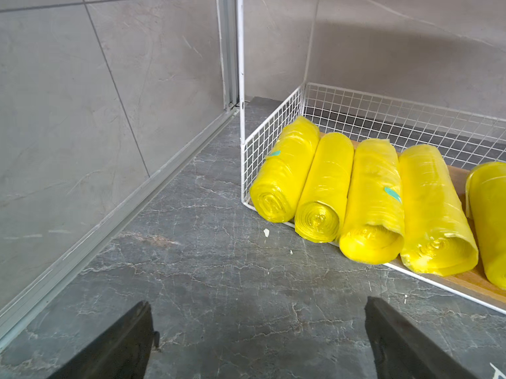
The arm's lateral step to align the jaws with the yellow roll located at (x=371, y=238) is 10.1 cm to the right.
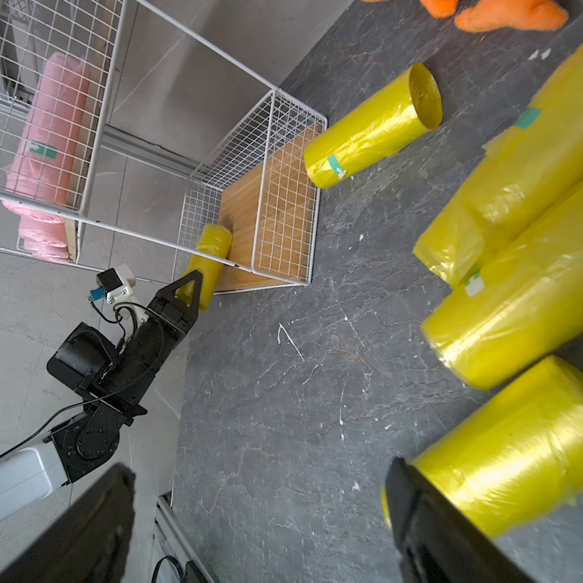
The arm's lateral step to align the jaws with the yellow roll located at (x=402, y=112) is 10.6 cm to the right.
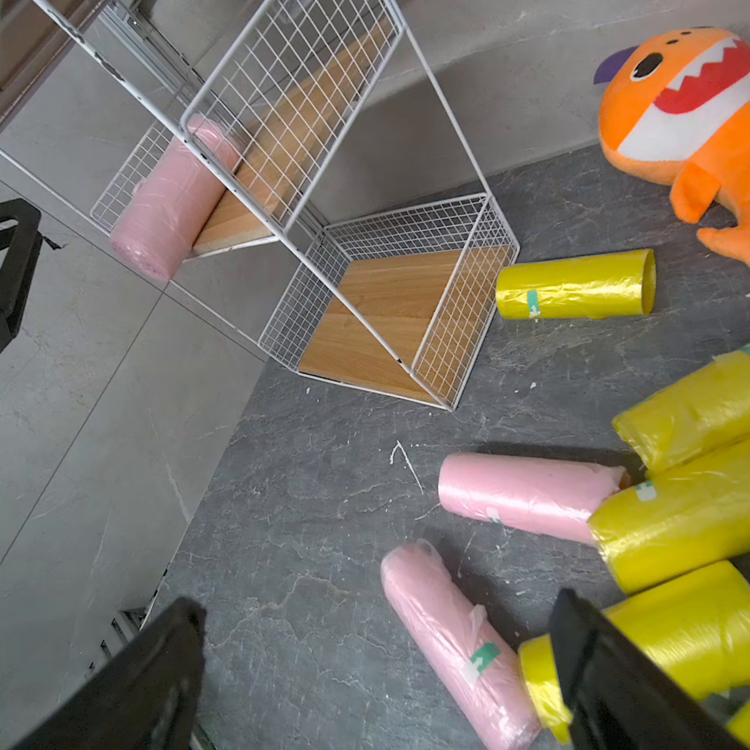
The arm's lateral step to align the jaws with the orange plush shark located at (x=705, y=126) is 24.4 cm to the right.
